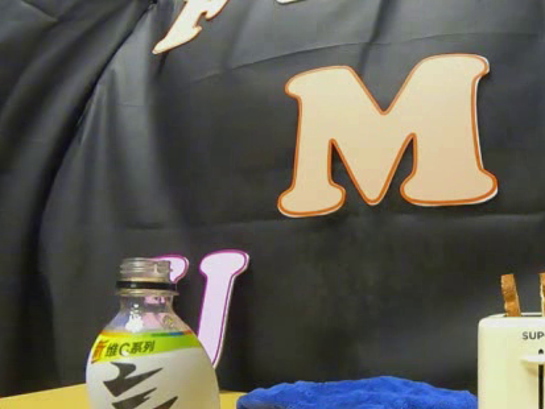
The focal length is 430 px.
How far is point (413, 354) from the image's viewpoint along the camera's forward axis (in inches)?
25.69

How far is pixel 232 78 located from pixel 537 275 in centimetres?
82.6

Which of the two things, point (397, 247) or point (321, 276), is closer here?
point (397, 247)

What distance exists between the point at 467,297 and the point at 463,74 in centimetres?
45.5

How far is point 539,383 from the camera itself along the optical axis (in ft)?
1.01

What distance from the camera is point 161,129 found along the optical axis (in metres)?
1.11

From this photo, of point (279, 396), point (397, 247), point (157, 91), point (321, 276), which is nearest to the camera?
point (279, 396)

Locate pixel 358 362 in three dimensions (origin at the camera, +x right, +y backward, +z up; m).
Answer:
(0.143, -0.714, -0.322)

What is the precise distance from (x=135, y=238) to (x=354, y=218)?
59.9cm

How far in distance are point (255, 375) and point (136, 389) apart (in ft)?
2.34

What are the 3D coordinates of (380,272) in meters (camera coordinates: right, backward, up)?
(0.186, -0.707, -0.133)

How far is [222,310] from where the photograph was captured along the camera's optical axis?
83.6 cm

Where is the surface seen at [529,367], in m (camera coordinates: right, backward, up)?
(0.238, -0.320, -0.177)

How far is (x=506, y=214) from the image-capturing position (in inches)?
23.92

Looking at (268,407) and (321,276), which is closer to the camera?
(268,407)

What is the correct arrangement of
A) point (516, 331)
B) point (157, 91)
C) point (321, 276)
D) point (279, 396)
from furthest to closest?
point (157, 91) → point (321, 276) → point (279, 396) → point (516, 331)

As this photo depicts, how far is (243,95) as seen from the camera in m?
0.95

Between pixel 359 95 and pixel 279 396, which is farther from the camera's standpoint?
pixel 359 95

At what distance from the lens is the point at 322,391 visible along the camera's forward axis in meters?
0.53

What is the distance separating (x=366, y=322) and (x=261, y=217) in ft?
1.03

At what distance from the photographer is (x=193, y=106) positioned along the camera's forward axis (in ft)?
3.45

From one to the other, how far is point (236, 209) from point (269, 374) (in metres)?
0.38

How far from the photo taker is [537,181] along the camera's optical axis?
0.59 meters
